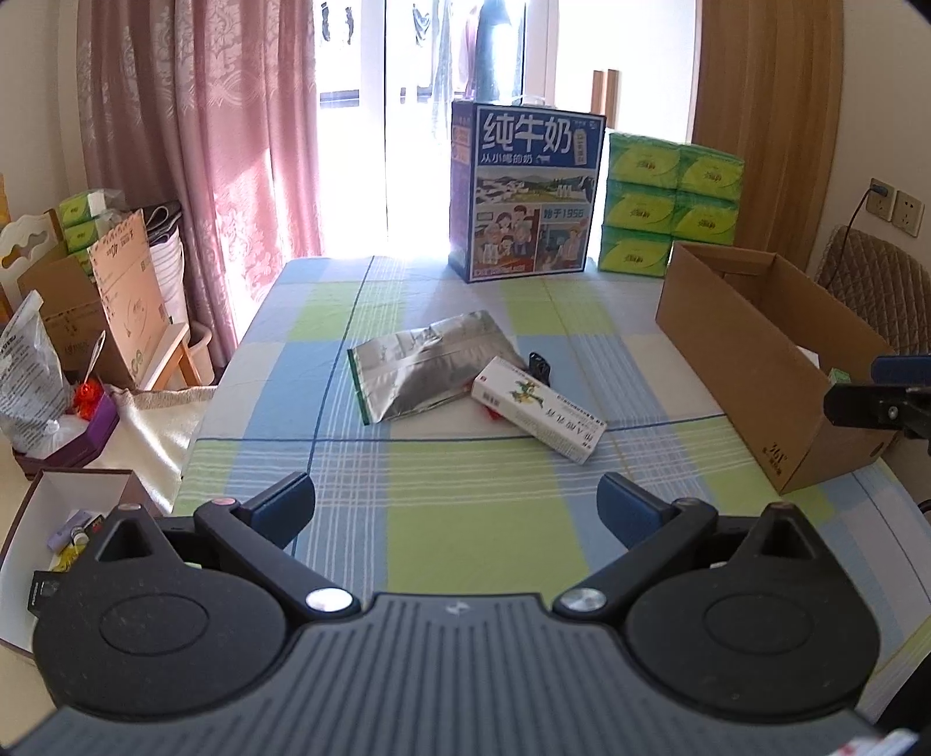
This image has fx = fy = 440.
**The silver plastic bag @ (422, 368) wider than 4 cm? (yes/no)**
yes

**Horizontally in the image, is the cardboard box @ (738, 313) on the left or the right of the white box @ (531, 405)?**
right

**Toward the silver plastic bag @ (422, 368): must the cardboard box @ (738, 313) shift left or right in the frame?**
left

